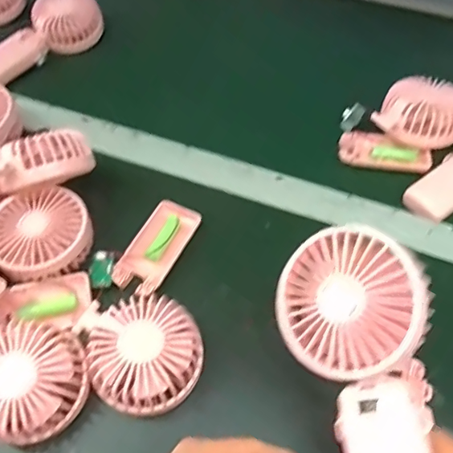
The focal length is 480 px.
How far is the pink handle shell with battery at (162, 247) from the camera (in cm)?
45.1
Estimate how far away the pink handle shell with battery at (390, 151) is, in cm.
53.4
